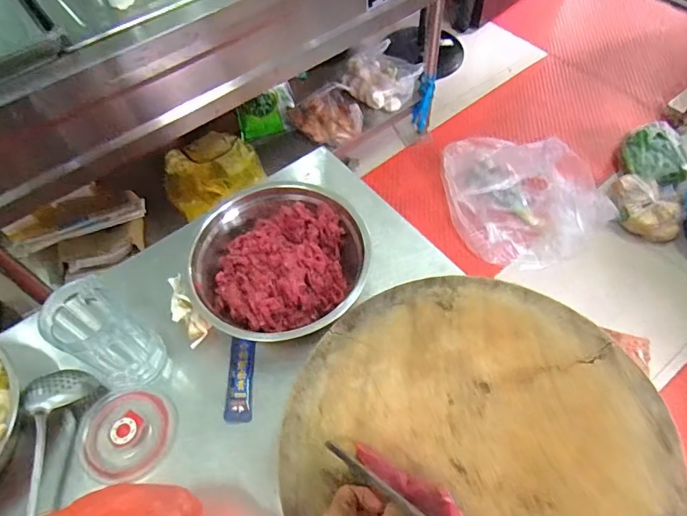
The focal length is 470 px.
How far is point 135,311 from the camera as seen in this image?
1.939 feet

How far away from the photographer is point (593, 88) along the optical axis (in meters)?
1.91

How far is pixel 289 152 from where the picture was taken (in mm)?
1672

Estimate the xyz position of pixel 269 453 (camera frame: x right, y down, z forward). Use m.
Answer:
(-0.080, 0.211, 0.505)

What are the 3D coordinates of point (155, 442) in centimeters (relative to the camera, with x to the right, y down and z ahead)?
(-20.3, 19.9, 50.5)

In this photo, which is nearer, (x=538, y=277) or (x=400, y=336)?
(x=400, y=336)

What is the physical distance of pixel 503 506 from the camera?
1.437ft

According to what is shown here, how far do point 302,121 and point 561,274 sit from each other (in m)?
0.97

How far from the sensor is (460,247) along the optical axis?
5.117 ft

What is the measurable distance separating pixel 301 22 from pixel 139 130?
2.055 feet

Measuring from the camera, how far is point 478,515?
17.14 inches

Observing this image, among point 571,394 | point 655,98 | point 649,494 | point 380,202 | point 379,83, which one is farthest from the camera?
point 655,98

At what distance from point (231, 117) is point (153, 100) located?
0.25 m

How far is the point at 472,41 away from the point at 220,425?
6.990ft

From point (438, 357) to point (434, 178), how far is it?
1.27 m

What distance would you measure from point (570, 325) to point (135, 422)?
49.1 cm

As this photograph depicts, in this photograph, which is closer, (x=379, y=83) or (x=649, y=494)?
(x=649, y=494)

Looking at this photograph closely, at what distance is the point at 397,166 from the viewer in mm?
1718

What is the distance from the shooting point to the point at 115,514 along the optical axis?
344 millimetres

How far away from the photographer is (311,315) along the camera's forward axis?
56.7cm

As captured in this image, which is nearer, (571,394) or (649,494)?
(649,494)

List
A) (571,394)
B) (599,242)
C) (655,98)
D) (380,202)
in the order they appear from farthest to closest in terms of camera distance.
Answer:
(655,98) → (599,242) → (380,202) → (571,394)

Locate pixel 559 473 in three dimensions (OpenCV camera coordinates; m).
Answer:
(0.208, 0.207, 0.447)
